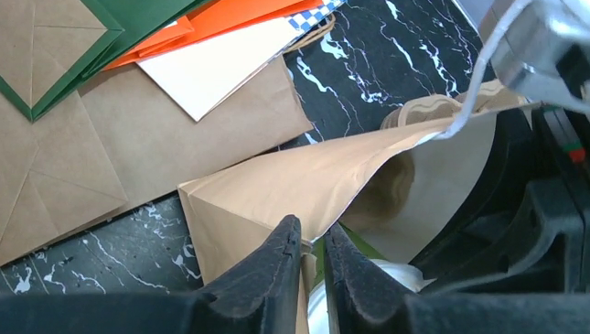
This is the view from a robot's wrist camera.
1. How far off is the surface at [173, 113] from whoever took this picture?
approx. 14.8in
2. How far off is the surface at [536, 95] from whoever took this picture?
approx. 4.5in
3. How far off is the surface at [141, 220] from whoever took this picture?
approx. 15.0in
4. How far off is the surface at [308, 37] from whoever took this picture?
approx. 17.4in
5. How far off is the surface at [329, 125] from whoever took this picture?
approx. 18.8in
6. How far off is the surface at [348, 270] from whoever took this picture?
approx. 3.6in
